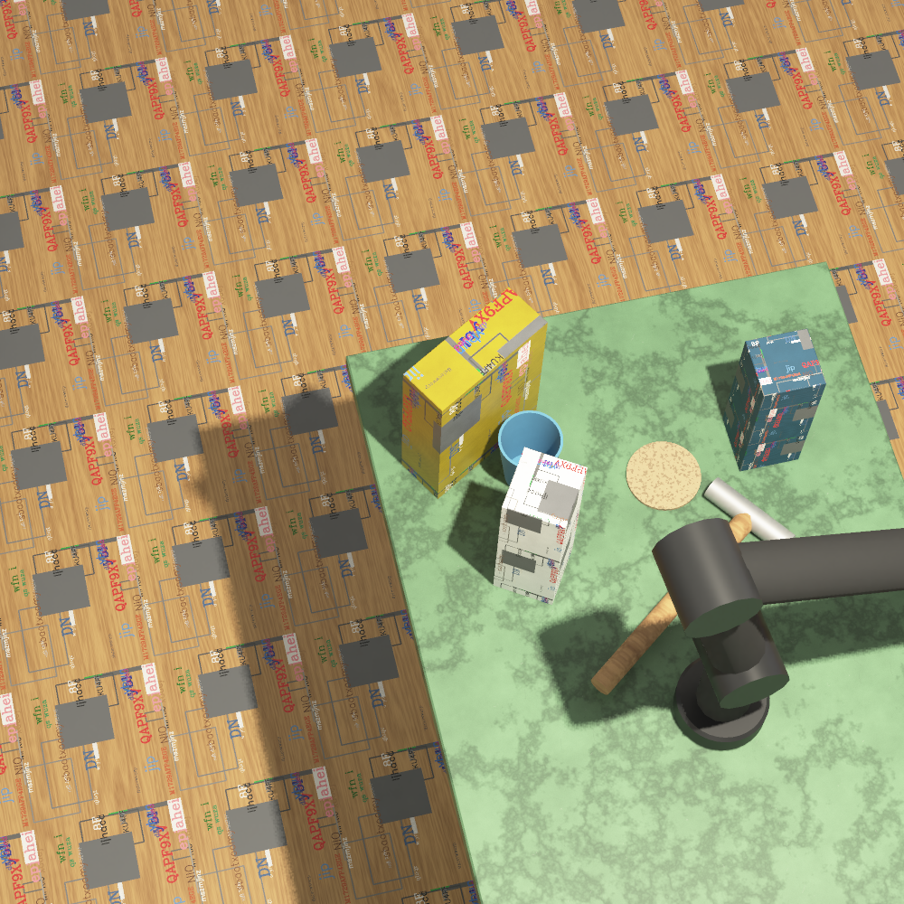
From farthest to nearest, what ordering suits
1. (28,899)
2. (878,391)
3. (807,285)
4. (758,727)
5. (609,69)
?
1. (609,69)
2. (878,391)
3. (28,899)
4. (807,285)
5. (758,727)

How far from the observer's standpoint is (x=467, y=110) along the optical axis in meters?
3.831

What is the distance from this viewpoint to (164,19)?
389.4 centimetres

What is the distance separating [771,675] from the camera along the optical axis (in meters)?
2.354

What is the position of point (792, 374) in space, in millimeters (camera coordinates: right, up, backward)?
(368, 84, -2510)

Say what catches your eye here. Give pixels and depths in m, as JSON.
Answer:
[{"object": "hammer", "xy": [664, 609], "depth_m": 2.566}, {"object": "coaster", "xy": [663, 475], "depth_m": 2.661}]

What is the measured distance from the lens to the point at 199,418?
357.2 centimetres

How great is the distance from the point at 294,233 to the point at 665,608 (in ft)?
4.454

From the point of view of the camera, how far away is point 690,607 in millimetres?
2119

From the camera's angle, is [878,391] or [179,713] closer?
[179,713]

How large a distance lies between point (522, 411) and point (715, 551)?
517 millimetres

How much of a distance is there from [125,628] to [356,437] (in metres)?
0.462

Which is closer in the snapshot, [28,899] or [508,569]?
[508,569]

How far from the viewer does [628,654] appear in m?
2.542

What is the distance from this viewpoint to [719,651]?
7.496 ft

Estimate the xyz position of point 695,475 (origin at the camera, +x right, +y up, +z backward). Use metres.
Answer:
(0.279, -0.027, -2.662)

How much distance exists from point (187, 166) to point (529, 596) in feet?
4.688

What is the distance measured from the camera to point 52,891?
3.245 metres
